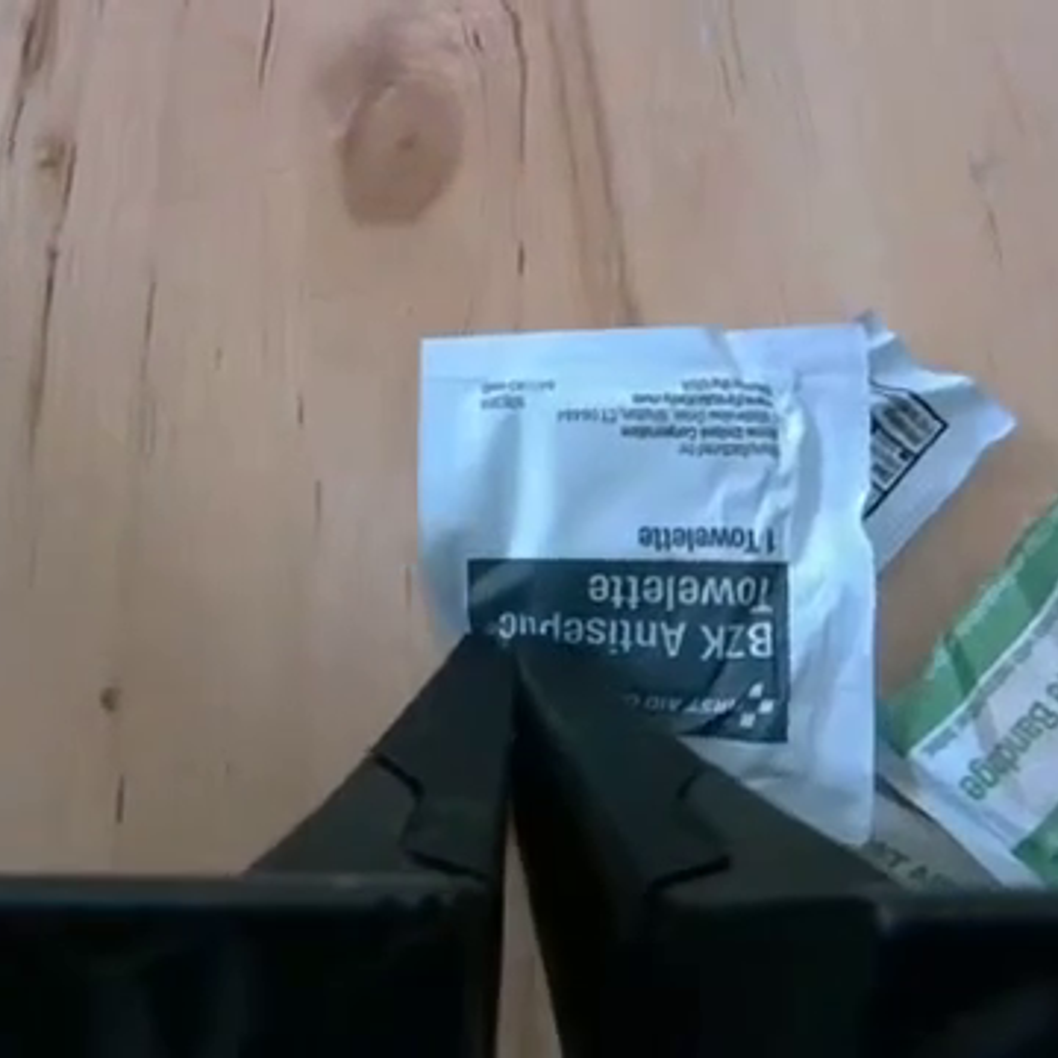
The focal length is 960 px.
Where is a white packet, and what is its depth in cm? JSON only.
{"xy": [642, 456], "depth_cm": 10.5}
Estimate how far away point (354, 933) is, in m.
0.03
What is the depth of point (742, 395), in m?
0.10
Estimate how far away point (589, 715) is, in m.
0.09
